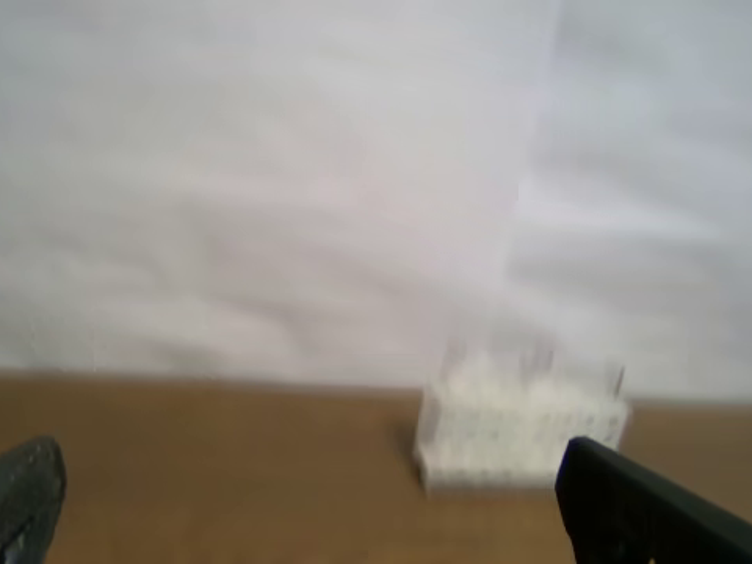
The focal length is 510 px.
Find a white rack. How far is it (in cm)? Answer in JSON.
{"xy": [522, 439], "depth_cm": 46.3}
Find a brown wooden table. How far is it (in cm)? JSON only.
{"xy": [210, 456], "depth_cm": 49.6}
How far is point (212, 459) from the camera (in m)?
0.491
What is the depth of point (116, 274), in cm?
58.1
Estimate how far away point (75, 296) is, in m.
0.585
